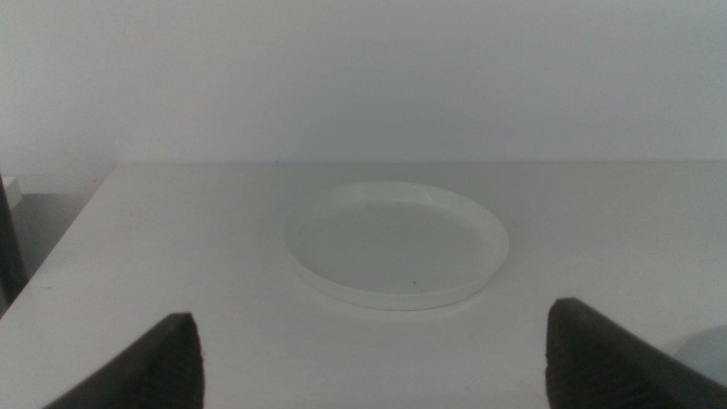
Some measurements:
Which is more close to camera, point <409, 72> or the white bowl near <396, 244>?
the white bowl near <396, 244>
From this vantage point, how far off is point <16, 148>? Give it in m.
0.644 metres
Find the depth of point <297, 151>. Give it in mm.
654 millimetres
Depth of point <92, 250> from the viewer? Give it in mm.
476 millimetres
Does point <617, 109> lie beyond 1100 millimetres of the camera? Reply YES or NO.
NO
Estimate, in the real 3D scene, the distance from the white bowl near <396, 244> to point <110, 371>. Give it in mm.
400 millimetres
